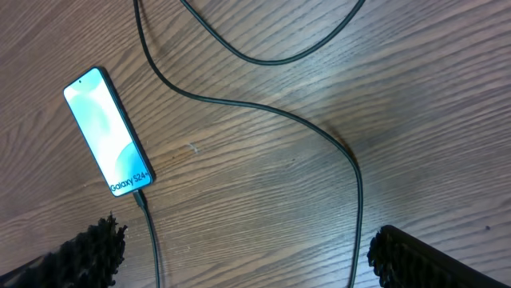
### State the distance between the gripper fingertips and the phone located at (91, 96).
around 31.6 centimeters

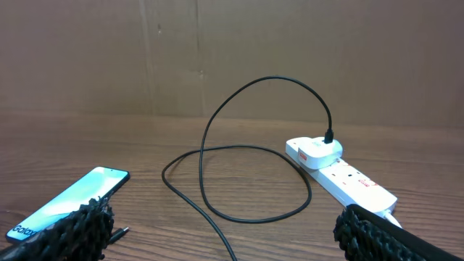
### State the distance between the gripper fingertips and the phone.
around 36.7 centimeters

